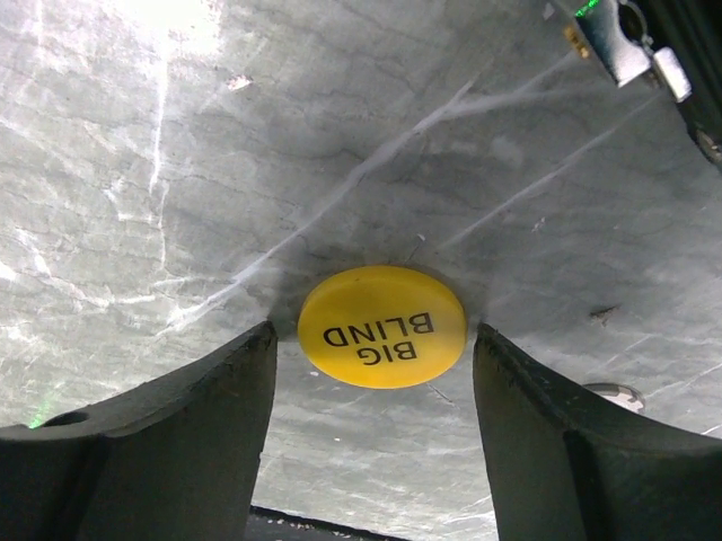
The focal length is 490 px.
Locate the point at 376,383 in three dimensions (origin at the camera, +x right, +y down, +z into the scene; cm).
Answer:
(0.5, 3.7, 15.9)

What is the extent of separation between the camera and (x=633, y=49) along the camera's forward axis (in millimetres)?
60

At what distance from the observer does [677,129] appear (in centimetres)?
10.1

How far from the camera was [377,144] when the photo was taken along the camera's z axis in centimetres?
10.9

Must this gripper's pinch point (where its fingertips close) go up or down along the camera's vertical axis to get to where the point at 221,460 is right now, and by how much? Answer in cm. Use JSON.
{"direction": "down", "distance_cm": 2.1}

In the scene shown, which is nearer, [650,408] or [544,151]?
[544,151]

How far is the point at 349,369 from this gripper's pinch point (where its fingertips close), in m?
0.016

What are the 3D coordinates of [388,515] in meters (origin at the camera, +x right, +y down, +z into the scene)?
(0.014, 0.125, 0.246)

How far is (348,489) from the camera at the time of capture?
0.228 m

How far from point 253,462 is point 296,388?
5.1 cm

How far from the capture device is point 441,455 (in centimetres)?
20.2

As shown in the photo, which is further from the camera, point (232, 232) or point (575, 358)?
point (575, 358)

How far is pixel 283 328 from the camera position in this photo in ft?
0.500

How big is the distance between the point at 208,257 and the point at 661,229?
0.119m

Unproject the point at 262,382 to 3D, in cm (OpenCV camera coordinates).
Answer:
(-2.6, 3.0, 13.1)

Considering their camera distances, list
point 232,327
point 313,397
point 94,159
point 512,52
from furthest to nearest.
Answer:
point 313,397
point 232,327
point 94,159
point 512,52

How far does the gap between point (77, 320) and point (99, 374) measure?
2.9 cm

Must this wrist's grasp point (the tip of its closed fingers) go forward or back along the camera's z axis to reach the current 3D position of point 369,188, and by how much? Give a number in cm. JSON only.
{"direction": "back", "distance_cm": 3.2}

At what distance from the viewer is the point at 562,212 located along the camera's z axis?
0.117m

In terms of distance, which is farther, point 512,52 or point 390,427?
point 390,427

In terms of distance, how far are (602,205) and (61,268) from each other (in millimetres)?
146

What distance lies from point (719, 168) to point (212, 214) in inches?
4.26

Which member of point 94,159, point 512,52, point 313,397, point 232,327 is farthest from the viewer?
point 313,397

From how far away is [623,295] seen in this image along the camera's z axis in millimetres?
135

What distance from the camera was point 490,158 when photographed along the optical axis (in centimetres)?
10.9

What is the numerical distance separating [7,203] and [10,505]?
100 millimetres

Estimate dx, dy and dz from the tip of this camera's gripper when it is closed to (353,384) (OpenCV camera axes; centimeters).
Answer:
(-0.7, 2.2, 2.2)
